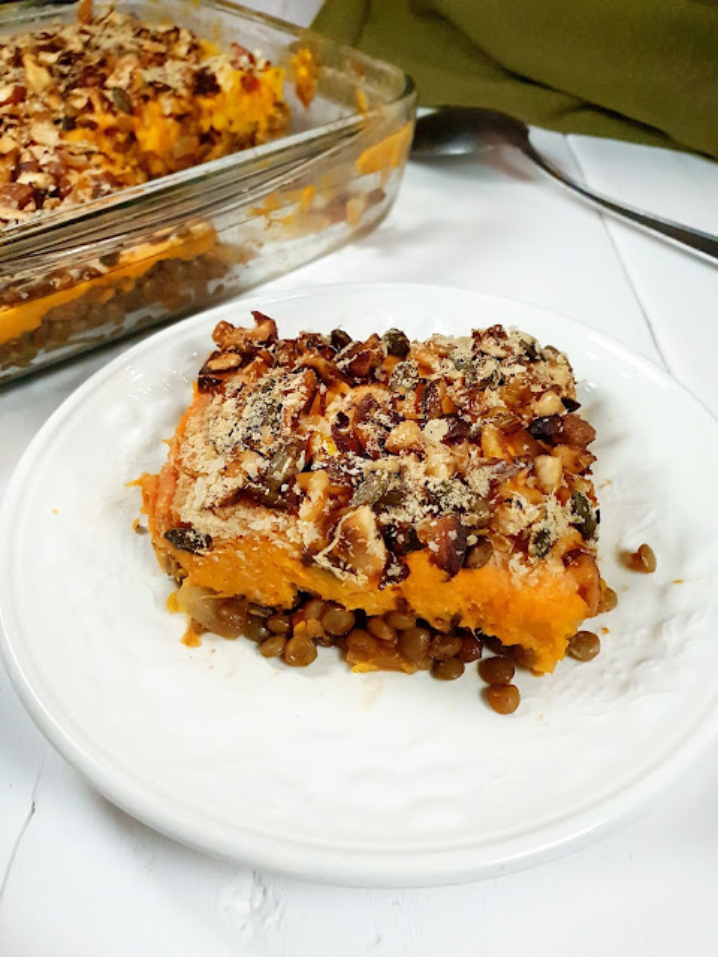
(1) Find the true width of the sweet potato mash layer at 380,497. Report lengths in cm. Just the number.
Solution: 12.1
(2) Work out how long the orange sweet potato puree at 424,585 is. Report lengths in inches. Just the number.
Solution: 4.4
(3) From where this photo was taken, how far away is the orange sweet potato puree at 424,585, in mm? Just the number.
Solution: 335
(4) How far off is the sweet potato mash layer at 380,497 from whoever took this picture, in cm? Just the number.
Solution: 33.4
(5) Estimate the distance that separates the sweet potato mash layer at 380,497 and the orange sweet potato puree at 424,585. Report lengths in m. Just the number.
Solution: 0.025
